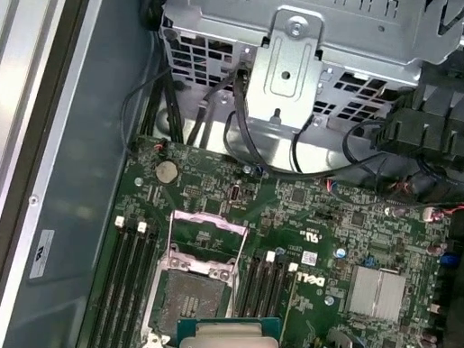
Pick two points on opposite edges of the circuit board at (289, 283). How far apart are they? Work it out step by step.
Physical span ≈ 30.1 cm
Edges: (101, 257), (430, 304)
Span in the image = sqrt((430 - 101)^2 + (304 - 257)^2) = 332 px
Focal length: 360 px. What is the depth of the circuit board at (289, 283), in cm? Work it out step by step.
Depth = focal length * physical span / span in the image = 360 * 30.1 / 332 = 32.6 cm
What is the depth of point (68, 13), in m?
0.18
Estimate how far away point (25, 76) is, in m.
0.36
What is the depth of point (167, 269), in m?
0.32
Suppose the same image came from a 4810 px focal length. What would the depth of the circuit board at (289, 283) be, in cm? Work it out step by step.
Depth = focal length * physical span / span in the image = 4810 * 30.1 / 332 = 436.1 cm
